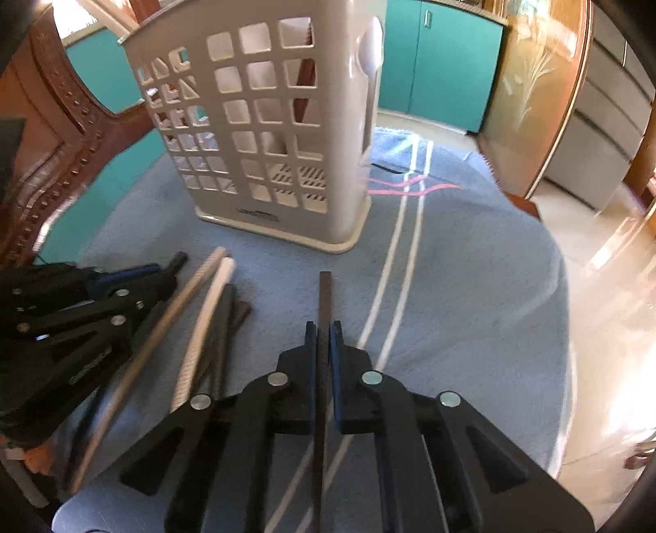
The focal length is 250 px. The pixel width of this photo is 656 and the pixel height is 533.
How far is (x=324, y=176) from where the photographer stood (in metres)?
0.116

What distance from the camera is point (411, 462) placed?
0.043 metres

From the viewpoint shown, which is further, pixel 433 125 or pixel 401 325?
pixel 433 125

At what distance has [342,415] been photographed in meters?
0.066

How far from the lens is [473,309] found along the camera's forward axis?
11.9cm

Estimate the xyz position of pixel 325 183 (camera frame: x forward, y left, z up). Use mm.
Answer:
(118, -1, 40)

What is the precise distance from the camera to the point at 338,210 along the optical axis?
133 millimetres

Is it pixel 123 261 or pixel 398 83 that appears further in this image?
pixel 398 83

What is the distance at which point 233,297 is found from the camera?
13.5 centimetres

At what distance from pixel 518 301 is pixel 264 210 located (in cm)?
16.5

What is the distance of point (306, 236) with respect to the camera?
0.527 ft

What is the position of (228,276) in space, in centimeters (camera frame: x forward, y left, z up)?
(15.2, 6.0, -0.7)

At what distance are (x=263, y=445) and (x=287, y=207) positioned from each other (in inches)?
4.78

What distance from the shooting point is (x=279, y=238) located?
16.7cm

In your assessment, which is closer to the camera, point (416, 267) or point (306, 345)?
point (306, 345)

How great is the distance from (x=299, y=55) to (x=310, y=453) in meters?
0.165

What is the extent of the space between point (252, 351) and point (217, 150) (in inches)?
4.41
